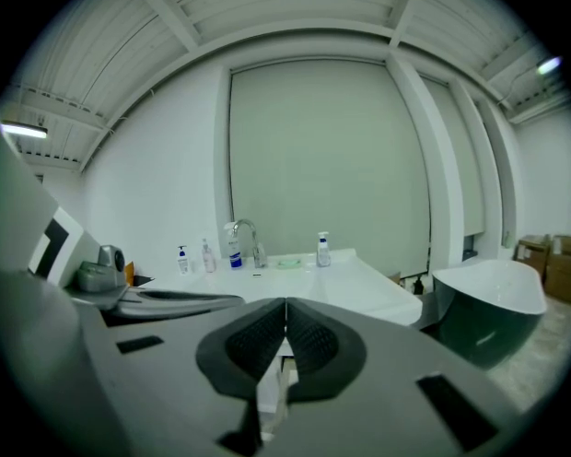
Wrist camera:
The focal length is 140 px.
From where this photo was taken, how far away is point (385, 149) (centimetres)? 80.6 centimetres
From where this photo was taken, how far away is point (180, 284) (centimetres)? 54.2 centimetres
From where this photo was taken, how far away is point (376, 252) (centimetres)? 88.6 centimetres
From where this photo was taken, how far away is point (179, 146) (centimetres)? 78.3 centimetres
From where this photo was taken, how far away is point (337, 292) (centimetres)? 40.3 centimetres
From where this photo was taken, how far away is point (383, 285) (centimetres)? 35.6 centimetres
